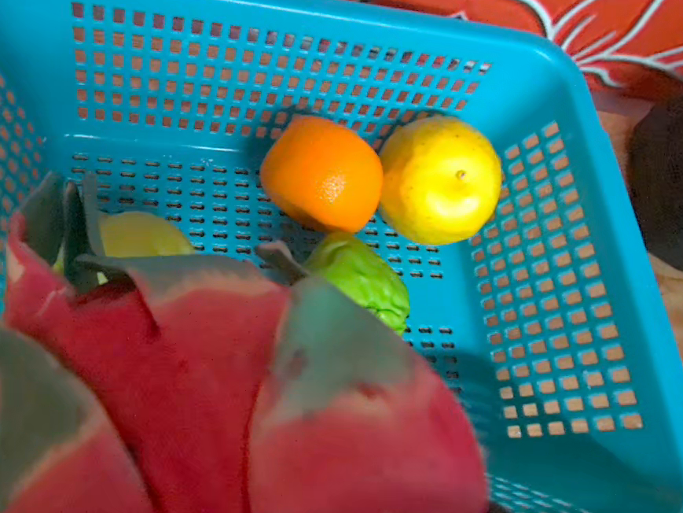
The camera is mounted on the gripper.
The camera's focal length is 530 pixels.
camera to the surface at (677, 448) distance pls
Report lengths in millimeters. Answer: 281
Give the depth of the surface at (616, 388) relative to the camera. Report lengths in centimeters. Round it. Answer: 31
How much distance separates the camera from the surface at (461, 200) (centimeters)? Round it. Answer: 33
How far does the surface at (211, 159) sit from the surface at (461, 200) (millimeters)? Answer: 161
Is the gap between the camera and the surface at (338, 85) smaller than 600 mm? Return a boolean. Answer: true
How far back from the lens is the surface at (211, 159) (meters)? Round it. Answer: 0.35
